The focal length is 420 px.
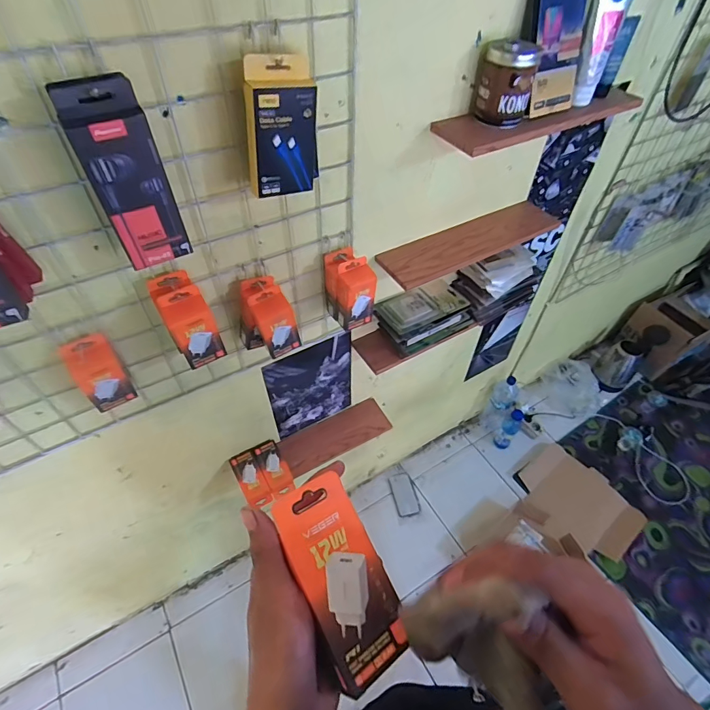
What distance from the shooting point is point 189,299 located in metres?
0.549

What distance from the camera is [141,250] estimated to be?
1.567ft

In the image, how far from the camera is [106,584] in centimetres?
102.4

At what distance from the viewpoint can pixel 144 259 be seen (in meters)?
0.486

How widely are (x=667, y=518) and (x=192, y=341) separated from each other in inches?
67.64

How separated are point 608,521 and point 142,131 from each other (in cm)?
167.8

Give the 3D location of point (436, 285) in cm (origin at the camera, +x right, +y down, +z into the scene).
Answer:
(17.8, -15.2, 91.7)

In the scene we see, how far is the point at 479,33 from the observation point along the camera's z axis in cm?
59.0

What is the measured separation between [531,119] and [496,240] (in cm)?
19.3

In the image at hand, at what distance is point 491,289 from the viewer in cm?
86.1

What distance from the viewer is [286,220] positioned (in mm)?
625

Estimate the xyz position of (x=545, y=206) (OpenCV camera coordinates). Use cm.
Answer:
(44.0, -34.2, 96.6)

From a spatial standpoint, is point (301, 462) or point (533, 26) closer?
point (533, 26)

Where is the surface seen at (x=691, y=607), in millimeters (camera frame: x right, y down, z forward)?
(1043, 781, 1298)

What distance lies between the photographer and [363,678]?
10.01 inches

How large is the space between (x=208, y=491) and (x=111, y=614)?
51.0cm

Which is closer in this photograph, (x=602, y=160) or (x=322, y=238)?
(x=322, y=238)

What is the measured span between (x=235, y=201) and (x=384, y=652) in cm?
52.7

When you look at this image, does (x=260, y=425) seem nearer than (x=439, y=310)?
No

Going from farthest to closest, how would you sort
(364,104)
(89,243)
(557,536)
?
(557,536), (364,104), (89,243)

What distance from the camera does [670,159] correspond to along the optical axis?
1.131 m

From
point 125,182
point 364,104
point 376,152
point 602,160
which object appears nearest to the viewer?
point 125,182

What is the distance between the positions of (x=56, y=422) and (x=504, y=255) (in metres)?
0.875
